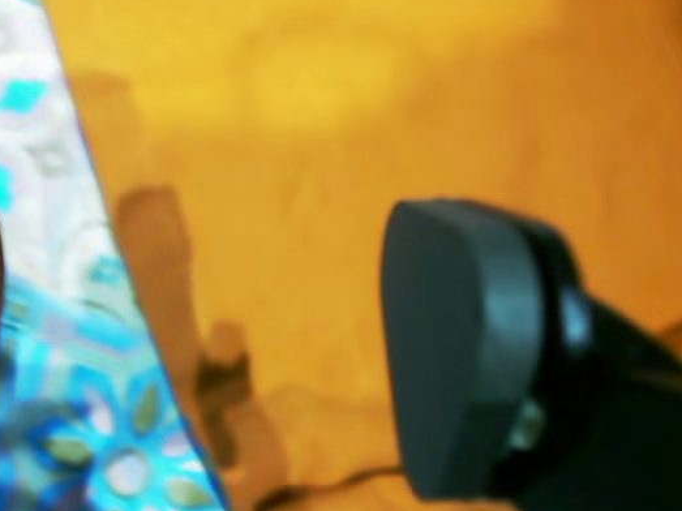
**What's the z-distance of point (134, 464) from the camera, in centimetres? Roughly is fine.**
Roughly 23 centimetres.

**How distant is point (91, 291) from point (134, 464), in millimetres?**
Around 60 millimetres.

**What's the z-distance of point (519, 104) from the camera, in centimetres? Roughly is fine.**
Depth: 29 centimetres.

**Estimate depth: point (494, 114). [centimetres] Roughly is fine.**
Looks like 28 centimetres.

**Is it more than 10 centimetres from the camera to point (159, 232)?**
yes

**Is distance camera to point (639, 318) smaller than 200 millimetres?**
no

